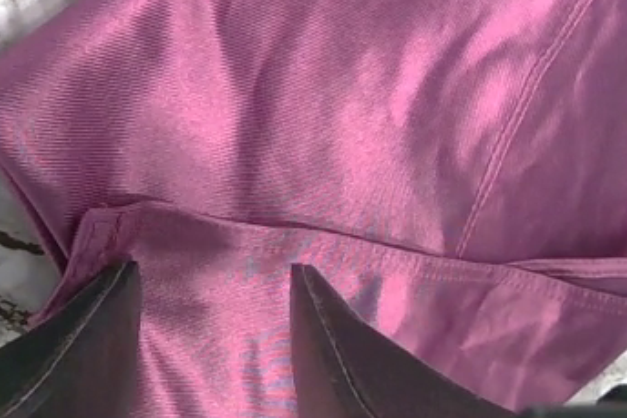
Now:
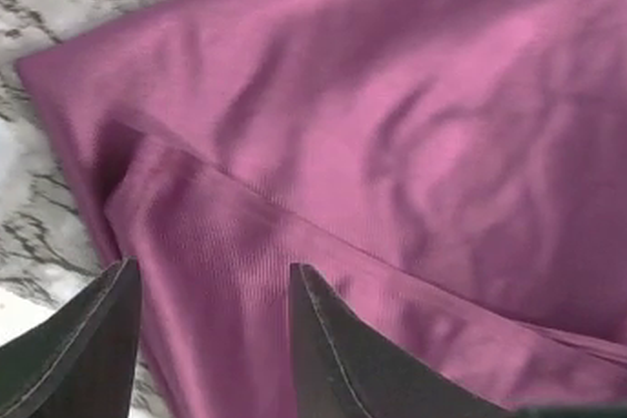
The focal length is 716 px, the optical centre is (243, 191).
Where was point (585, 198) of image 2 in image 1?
[615, 110]
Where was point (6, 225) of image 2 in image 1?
out of view
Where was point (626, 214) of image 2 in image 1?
out of view
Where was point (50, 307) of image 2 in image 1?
out of view
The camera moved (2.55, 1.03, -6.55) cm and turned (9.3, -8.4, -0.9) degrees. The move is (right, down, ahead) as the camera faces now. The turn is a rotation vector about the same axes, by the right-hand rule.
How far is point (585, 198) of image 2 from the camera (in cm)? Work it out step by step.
In image 1: (615, 110)
Lens distortion: small
Corrected for the turn = (615, 110) rotated by (-9.3, 8.4, 0.9) degrees = (759, 232)
Disparity in x = 759 − 585 = 174 px
Pixels from centre = 759 − 243 = 516 px
Depth = (focal length × move right − pixels from centre × move ahead) / disparity = (716 × 2.55 − 516 × (-6.55)) / 174 = (1825.8 − (-3379.8)) / 174 = 5205.6 / 174 = 29.9 cm
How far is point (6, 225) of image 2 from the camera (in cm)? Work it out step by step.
In image 1: out of view, so can't triangulate
Estimated depth ≈ 19.2 cm
